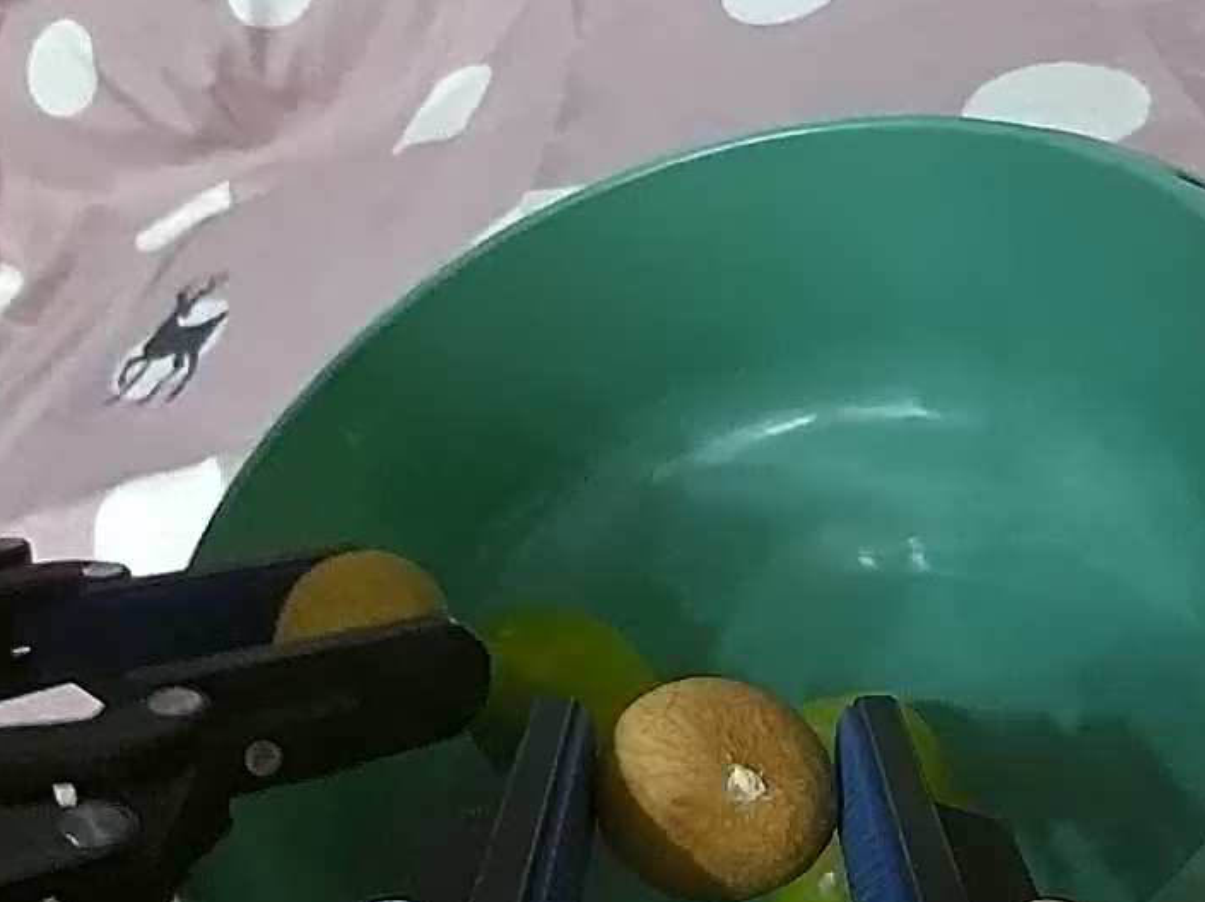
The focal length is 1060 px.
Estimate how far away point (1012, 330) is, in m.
0.224
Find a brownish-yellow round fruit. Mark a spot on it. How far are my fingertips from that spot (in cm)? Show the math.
Where the fingertips would meet: pixel (721, 746), depth ≈ 12.9 cm
Brownish-yellow round fruit: pixel (717, 795), depth ≈ 10.9 cm
Forward = object depth − fingertip depth = 10.9 − 12.9 = -2.0 cm
Right of the fingertips ≈ -0.1 cm
Down from the fingertips ≈ 0.0 cm
Straight-line distance = √(forward² + right² + down²) = √((-2.0)² + (-0.1)² + 0.0²) = 2.0 cm
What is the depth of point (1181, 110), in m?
0.324
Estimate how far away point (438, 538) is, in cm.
24.3
